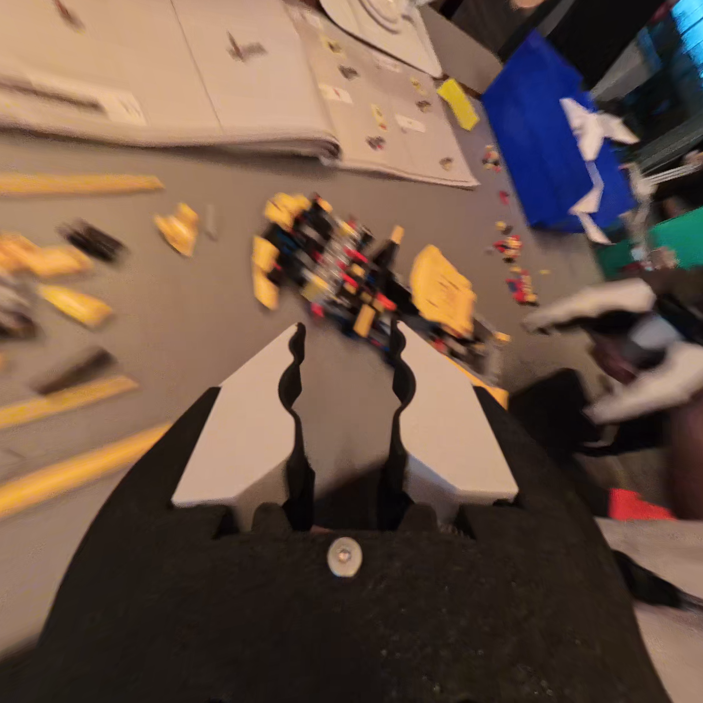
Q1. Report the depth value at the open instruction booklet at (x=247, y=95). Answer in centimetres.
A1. 23.7 cm

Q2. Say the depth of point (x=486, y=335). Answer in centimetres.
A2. 29.7 cm

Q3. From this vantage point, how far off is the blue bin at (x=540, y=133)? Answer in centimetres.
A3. 46.9 cm

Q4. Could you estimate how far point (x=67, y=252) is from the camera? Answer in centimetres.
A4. 16.2 cm

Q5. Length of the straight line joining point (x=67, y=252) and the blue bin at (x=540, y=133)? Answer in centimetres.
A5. 62.3 cm

